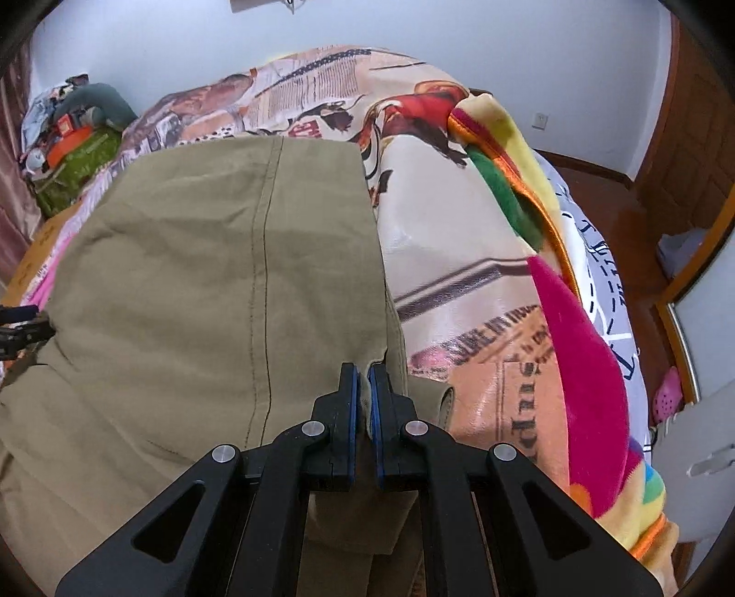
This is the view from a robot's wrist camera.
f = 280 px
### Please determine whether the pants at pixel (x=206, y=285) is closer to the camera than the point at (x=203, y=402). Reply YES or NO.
NO

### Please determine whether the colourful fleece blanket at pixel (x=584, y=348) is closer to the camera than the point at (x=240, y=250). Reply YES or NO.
YES

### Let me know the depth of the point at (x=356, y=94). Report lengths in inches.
11.8

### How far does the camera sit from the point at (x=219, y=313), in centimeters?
13.9

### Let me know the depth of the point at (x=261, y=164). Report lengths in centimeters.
19.0

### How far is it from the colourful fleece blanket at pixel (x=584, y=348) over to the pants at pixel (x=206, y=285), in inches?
8.4

